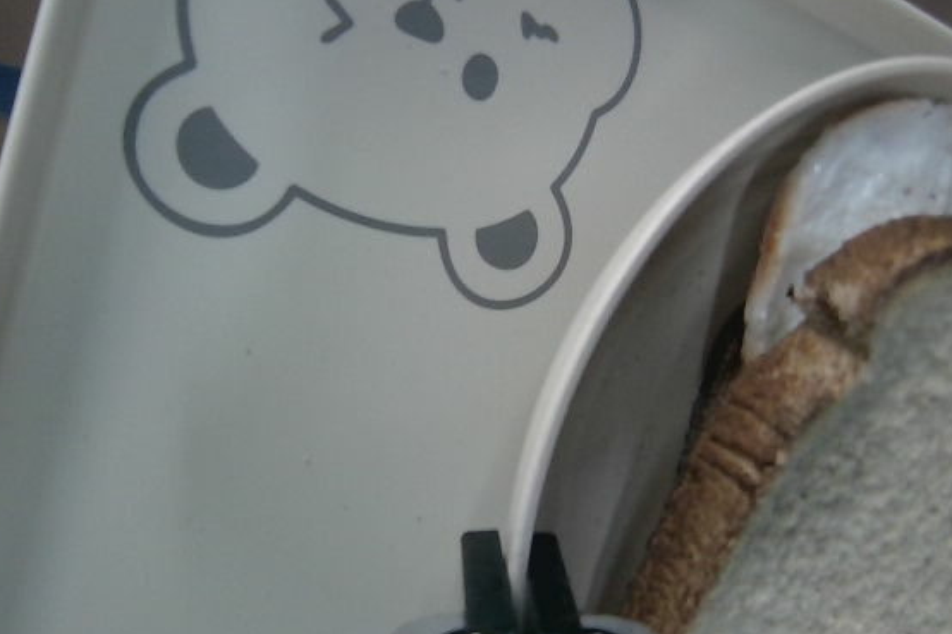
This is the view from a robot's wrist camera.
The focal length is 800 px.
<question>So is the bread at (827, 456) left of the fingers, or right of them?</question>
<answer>right</answer>
